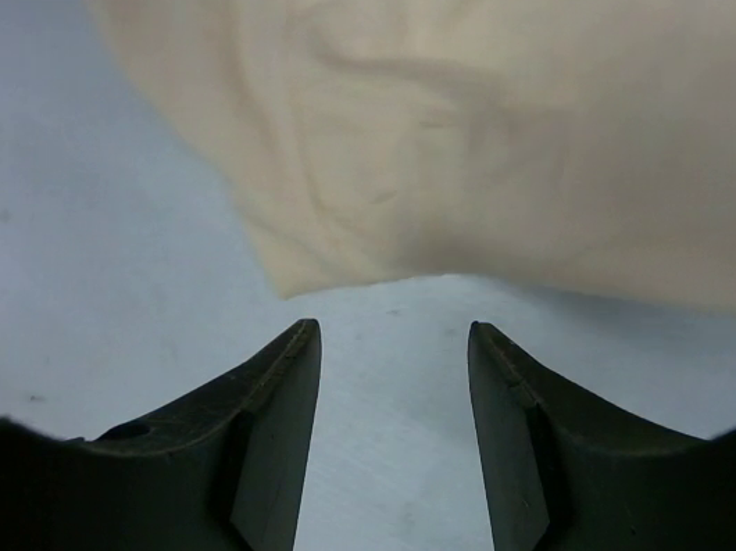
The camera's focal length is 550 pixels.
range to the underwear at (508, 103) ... 18.7 cm.
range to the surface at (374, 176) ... 21.2 cm.
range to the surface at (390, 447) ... 24.8 cm.
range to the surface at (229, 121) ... 22.6 cm.
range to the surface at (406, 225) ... 21.4 cm.
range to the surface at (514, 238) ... 20.1 cm.
